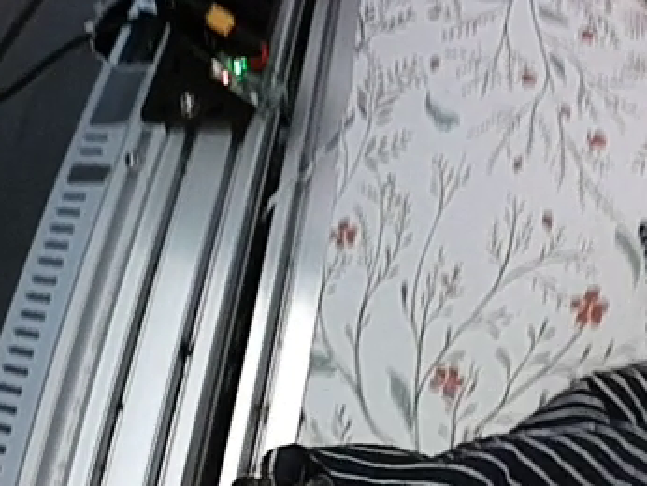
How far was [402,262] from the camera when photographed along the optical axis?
0.315 meters

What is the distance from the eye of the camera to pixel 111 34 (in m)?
0.428

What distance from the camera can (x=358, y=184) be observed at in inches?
13.36

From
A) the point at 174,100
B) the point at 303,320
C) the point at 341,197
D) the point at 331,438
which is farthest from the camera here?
the point at 174,100

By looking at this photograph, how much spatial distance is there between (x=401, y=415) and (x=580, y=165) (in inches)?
6.40

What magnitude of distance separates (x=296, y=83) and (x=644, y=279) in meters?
0.230

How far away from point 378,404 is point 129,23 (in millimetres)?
321

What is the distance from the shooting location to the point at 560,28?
368mm

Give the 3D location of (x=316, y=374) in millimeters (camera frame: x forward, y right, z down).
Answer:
(296, -3, 62)

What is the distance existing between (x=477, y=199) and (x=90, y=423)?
0.228 metres

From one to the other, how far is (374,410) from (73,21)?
362 mm

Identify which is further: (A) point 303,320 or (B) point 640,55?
(B) point 640,55

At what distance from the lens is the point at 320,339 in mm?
304

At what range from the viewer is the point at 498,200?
0.322m

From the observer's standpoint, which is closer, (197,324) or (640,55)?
(197,324)

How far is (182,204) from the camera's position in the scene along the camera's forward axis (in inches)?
13.82

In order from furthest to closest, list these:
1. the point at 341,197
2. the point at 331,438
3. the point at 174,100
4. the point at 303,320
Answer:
the point at 174,100 → the point at 341,197 → the point at 303,320 → the point at 331,438

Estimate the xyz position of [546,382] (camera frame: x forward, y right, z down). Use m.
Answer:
(0.277, 0.102, 0.065)

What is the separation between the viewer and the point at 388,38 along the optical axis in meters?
0.384

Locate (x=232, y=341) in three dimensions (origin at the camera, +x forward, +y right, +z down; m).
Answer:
(0.315, -0.045, 0.049)

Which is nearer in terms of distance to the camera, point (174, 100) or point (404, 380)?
point (404, 380)

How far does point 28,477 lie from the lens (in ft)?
0.938

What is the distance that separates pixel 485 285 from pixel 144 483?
7.39 inches
